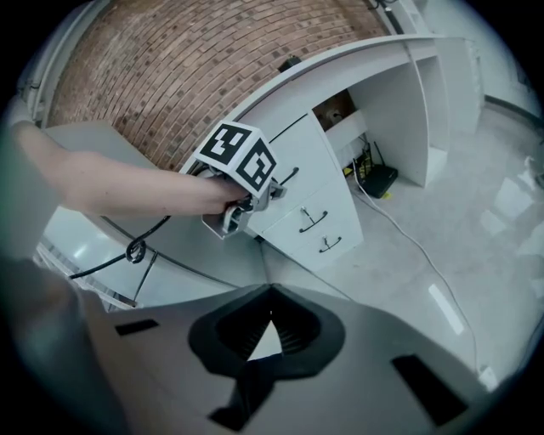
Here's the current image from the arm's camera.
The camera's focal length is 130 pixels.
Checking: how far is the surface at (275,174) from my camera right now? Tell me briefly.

The camera sees the surface at (275,174) at a depth of 308 mm.

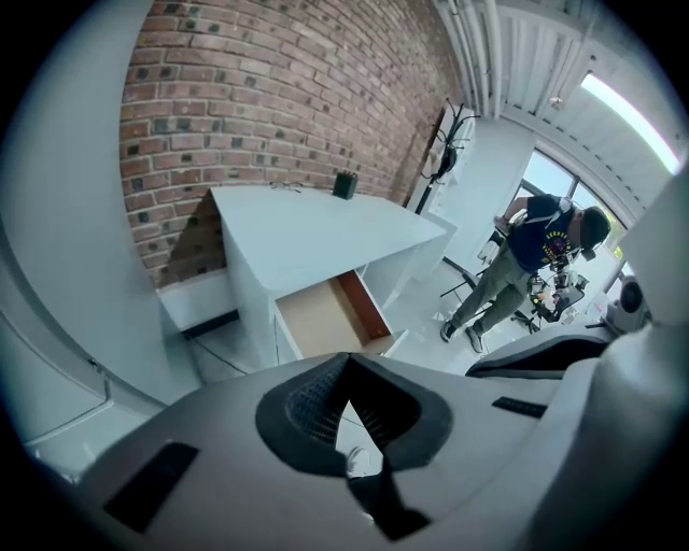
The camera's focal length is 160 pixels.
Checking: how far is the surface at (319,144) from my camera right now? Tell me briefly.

The camera sees the surface at (319,144) at a depth of 672 mm.

